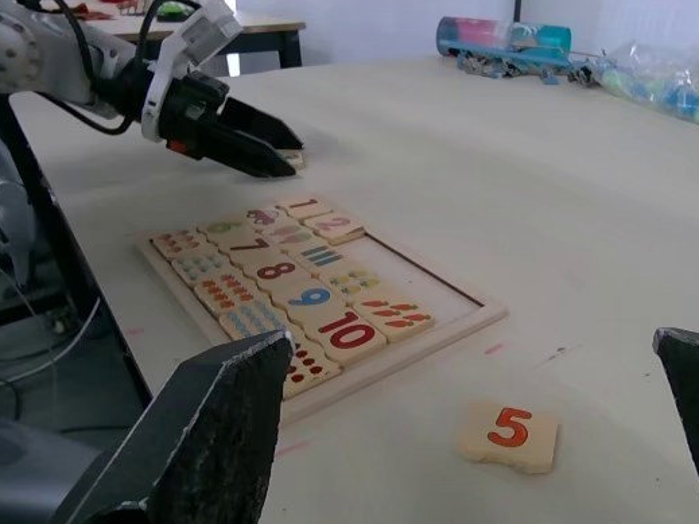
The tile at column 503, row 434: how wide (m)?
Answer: 0.035 metres.
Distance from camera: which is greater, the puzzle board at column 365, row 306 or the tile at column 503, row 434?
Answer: The puzzle board.
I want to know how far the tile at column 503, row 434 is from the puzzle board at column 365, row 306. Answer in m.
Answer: 0.103 metres.
